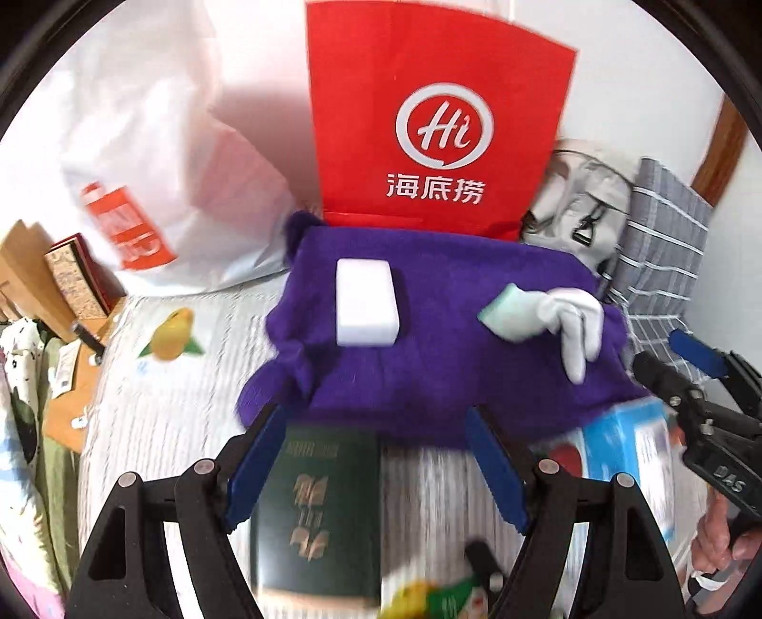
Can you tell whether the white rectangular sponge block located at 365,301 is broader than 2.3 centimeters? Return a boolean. True
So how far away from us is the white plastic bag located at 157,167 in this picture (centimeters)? 13.2 centimeters.
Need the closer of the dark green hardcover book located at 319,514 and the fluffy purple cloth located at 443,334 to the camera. The dark green hardcover book.
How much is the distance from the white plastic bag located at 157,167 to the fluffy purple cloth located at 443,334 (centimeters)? 27.5 centimeters.
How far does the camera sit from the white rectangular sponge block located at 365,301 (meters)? 0.243 meters.
